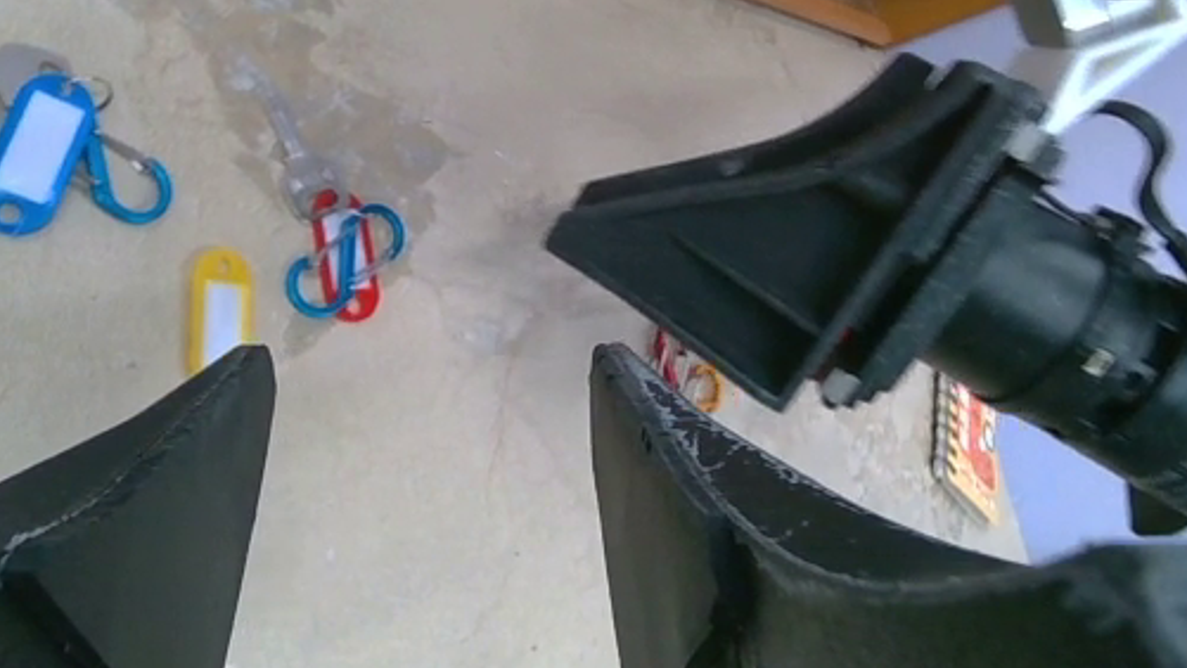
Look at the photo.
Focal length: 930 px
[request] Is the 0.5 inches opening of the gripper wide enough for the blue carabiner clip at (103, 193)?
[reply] no
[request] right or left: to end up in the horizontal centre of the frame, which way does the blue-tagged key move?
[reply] right
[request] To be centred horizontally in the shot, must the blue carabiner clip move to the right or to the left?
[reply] right
